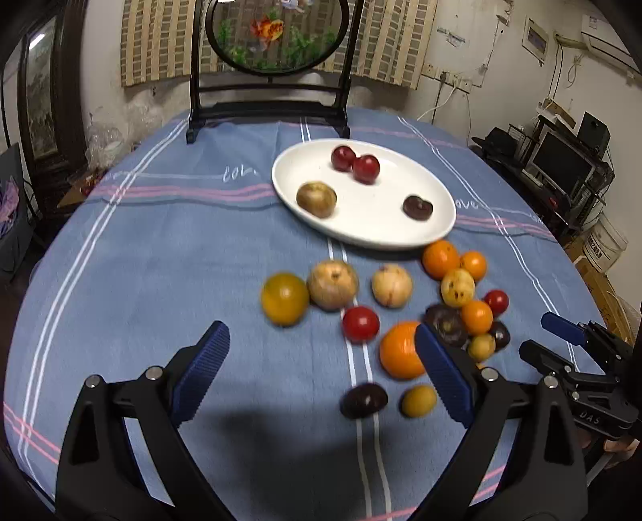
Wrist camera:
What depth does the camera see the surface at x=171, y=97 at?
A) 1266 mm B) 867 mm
B

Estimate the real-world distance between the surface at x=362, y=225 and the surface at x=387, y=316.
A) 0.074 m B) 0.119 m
B

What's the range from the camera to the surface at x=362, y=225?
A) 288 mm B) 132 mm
A

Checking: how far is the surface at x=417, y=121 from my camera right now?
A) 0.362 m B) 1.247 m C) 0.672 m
C

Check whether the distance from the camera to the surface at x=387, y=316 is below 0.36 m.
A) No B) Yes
B

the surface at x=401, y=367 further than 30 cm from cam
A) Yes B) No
B

